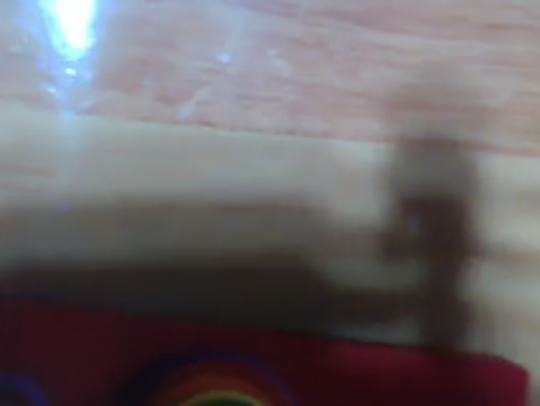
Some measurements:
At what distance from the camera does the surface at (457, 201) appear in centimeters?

34.1 cm

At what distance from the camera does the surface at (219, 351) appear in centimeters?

32.8 cm

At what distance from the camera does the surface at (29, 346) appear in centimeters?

31.8 cm

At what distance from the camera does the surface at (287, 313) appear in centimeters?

33.5 cm

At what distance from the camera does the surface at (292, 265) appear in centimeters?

33.4 cm

